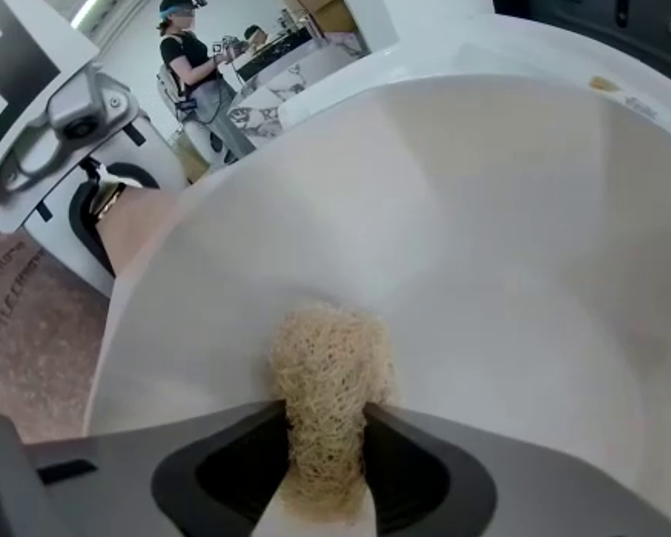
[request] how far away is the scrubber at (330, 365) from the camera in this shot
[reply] 87 mm
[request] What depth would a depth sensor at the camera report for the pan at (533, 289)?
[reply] 119 mm
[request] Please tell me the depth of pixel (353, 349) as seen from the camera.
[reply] 91 mm
